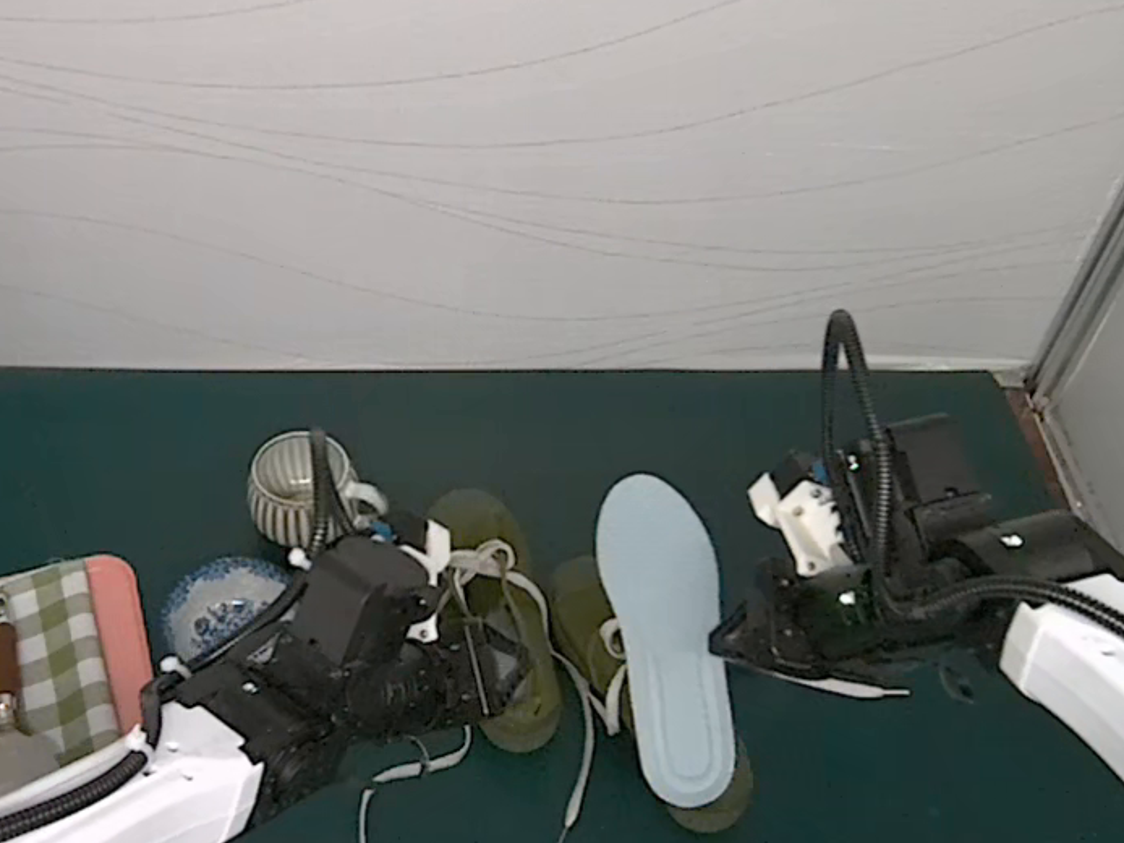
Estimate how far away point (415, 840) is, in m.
0.92
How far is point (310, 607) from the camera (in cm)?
65.9
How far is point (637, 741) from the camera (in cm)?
81.9
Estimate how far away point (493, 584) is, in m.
0.98
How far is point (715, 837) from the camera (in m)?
0.92
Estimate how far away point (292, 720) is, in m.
0.64
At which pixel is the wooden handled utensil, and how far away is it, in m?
(2, 634), 1.020 m
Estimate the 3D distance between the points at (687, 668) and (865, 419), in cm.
24.0
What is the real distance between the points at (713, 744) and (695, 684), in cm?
4.3
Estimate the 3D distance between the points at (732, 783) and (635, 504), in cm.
21.2
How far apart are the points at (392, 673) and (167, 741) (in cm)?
17.5
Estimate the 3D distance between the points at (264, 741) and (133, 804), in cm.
8.7
